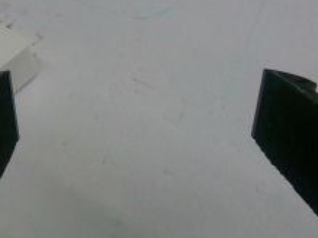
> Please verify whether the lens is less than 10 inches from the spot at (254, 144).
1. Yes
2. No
1. Yes
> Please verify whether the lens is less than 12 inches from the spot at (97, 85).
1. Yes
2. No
1. Yes
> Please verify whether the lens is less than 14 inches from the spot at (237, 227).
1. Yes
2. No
1. Yes
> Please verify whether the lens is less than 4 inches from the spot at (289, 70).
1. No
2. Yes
1. No
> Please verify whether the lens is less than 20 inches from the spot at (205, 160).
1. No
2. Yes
2. Yes
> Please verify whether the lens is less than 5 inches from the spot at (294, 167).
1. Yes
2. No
1. Yes
